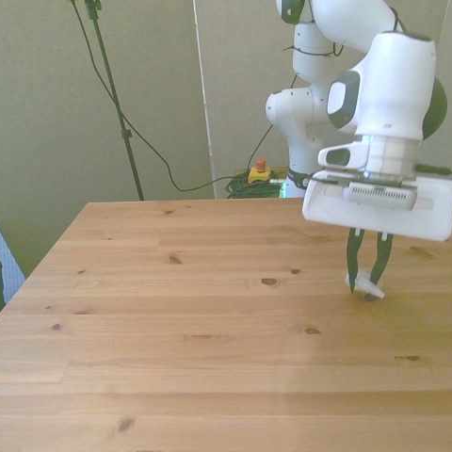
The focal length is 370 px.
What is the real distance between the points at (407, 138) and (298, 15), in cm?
48.0
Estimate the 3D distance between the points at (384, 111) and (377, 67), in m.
0.055
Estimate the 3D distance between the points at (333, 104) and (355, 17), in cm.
20.1
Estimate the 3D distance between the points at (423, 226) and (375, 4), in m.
0.386
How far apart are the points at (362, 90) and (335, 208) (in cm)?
15.7
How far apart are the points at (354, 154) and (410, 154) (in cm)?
6.7
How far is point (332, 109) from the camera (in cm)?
53.3
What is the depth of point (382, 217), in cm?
49.9
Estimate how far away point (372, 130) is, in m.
0.462
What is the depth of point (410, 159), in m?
0.463
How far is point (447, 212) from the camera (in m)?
0.472
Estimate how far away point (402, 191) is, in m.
0.484
